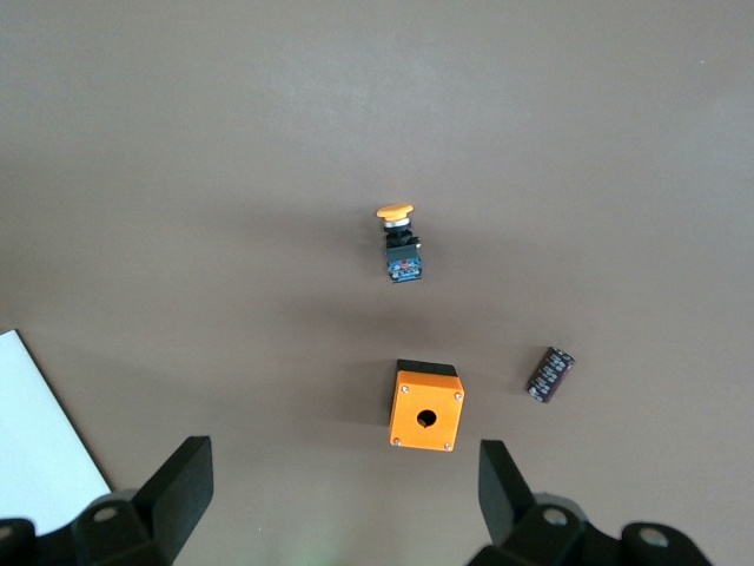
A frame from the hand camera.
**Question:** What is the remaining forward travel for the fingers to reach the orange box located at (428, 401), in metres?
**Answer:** 0.324

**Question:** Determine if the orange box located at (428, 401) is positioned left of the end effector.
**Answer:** No.

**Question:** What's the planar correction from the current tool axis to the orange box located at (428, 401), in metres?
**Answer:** 0.067 to the right, then 0.106 down

